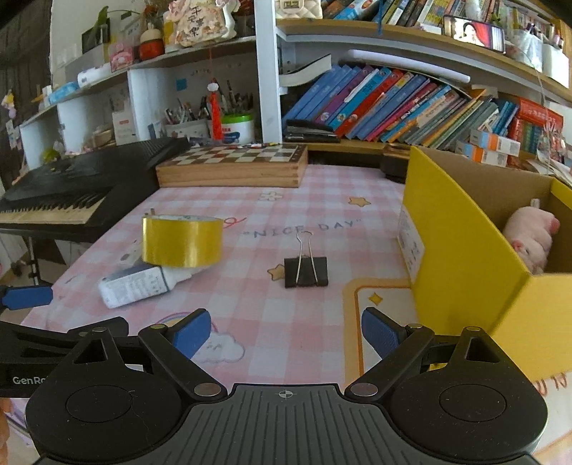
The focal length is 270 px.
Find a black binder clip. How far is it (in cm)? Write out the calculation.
Location: (306, 271)
Edge pixels: (284, 260), (327, 258)
Span in the image = √((327 − 284)² + (260 − 258)²) = 43 px
Actual span ≈ 4.1 cm
Distance from the camera = focal length × actual span / span in the image = 270 × 4.1 / 43 = 25.7 cm
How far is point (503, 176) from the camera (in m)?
0.237
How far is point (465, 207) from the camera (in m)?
0.139
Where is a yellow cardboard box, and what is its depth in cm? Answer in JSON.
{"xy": [461, 250], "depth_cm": 14.3}
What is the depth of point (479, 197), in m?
0.258
